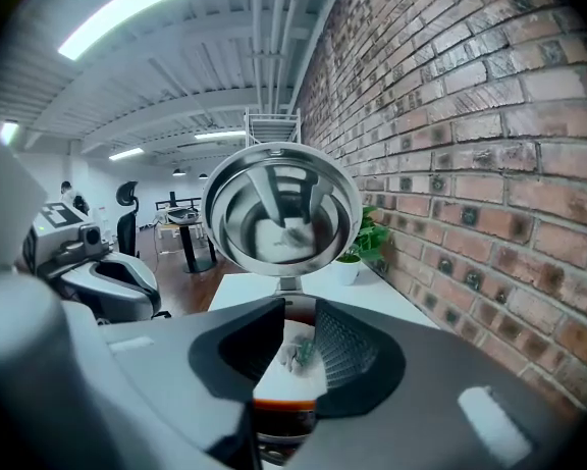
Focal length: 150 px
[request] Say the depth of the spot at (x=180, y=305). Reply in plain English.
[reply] Roughly 146 cm.
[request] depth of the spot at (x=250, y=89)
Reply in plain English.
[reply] I'd say 217 cm.
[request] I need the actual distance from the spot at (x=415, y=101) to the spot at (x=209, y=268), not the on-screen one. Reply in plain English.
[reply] ~267 cm
